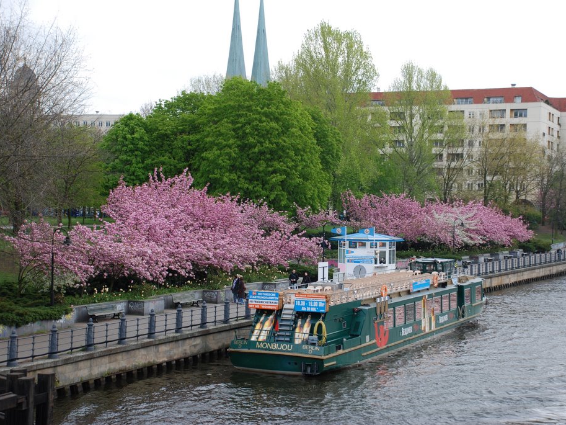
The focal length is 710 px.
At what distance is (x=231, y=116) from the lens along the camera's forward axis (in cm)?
5536

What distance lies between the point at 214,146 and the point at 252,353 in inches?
1151

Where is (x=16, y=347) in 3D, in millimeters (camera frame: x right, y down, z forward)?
(-8224, 4150, 21896)

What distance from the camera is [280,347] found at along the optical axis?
27050 mm

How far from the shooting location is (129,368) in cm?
2587

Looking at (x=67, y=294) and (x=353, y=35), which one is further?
(x=353, y=35)

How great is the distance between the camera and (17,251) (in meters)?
31.9

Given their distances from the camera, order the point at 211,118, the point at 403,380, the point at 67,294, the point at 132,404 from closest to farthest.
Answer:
the point at 132,404 < the point at 403,380 < the point at 67,294 < the point at 211,118

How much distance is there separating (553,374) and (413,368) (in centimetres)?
562

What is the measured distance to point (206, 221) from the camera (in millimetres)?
43246

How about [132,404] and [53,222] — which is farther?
[53,222]

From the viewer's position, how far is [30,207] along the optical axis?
104ft

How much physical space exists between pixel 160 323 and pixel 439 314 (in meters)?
15.6

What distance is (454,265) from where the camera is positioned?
43098mm

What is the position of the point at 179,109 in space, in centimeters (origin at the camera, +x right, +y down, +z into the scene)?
(-977, -972, 6681)

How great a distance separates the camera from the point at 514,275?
64067 mm

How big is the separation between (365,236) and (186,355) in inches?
517

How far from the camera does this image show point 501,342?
116 feet

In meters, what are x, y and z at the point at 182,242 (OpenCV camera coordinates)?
(-5.49, 1.63, 38.66)

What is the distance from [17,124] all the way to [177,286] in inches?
498

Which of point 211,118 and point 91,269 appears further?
point 211,118

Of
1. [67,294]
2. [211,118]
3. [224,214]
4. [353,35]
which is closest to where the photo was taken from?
[67,294]

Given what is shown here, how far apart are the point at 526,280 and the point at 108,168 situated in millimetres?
39696
